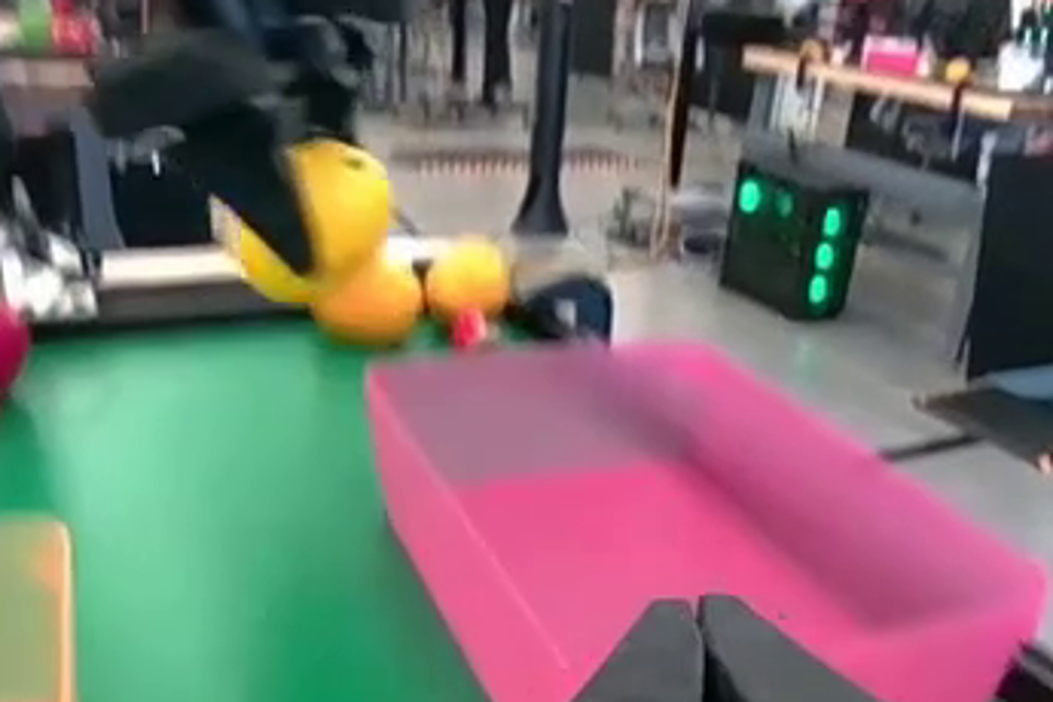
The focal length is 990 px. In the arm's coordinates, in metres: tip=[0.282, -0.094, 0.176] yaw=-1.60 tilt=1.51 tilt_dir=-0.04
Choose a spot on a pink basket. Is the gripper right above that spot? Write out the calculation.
Pink basket: at (605, 480)
Spot straight below the gripper: below the picture
Error right in the picture ~ 0.017 m
Error up in the picture ~ 0.384 m
Picture right, in the arm's axes = (cos(yaw), sin(yaw)) = (cos(-1.60), sin(-1.60)) = (-0.029, -1.000)
Picture up, in the arm's axes = (-sin(yaw), cos(yaw)) = (1.000, -0.029)
Move = error right * picture right + error up * picture up = 0.017 * (-0.029, -1.000) + 0.384 * (1.000, -0.029) = (0.384, -0.028) m
Target = tip + move = (0.282, -0.094) + (0.384, -0.028) = (0.666, -0.122) m
Length of the move = sqrt(0.384**2 + (-0.028)**2) = 0.385 m
Lined up (within 0.02 m)? 0.385 >= 0.02, so no
